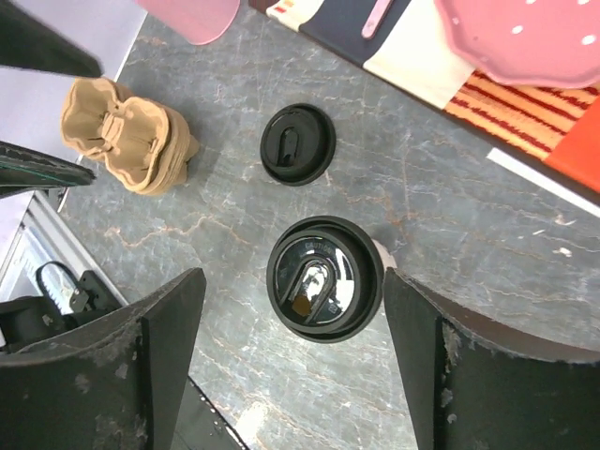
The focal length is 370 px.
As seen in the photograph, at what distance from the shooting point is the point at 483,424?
0.07 meters

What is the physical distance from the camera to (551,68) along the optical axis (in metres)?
0.28

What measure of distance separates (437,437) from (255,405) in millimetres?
353

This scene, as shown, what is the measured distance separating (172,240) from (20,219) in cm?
38.5

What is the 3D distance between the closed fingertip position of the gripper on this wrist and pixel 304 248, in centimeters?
10.4

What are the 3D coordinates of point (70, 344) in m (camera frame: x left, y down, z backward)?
(0.047, 0.025, -0.076)

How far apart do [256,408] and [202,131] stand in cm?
33.8

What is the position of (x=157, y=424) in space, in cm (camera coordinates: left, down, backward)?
(3.8, 5.4, -10.0)

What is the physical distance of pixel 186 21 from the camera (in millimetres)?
434

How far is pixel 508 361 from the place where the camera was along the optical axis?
62 mm

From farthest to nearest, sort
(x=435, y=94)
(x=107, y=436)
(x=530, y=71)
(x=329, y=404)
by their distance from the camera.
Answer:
(x=329, y=404)
(x=435, y=94)
(x=530, y=71)
(x=107, y=436)

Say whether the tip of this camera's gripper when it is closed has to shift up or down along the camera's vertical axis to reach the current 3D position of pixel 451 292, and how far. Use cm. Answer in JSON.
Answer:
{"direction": "down", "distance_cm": 3.8}

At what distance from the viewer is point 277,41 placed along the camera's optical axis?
42.5 centimetres

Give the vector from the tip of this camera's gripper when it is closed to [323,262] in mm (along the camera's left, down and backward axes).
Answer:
(-19, 3, -96)

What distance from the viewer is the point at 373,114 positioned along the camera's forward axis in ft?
1.20

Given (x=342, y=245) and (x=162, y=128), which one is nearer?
(x=342, y=245)

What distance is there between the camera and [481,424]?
72 mm

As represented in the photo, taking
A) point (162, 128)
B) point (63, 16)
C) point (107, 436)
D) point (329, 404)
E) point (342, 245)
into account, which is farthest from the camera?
point (63, 16)

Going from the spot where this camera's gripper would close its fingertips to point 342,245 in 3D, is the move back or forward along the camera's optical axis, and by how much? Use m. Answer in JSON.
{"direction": "forward", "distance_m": 0.089}

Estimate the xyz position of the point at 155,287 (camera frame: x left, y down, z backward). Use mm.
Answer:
(191, 82, -489)

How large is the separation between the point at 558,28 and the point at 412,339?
30.9cm

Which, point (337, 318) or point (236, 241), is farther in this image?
point (236, 241)

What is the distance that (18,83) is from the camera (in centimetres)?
54.0

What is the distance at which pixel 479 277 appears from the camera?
1.019 feet

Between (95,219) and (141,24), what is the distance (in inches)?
11.92

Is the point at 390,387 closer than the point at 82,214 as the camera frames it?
Yes

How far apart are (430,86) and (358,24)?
0.11 m
